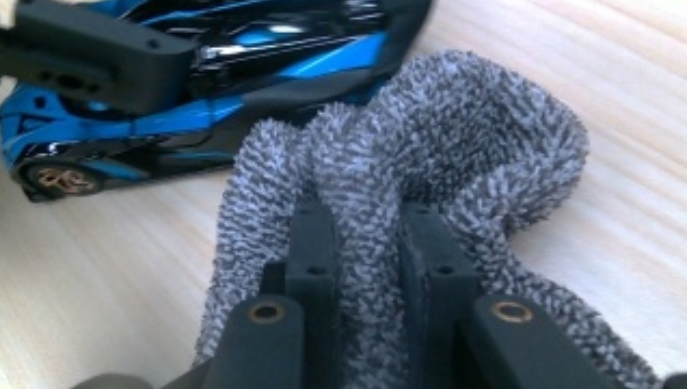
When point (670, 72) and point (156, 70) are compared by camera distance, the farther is point (670, 72).
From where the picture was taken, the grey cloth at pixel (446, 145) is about 9.1 centimetres away.
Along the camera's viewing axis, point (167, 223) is 14.6 centimetres out.
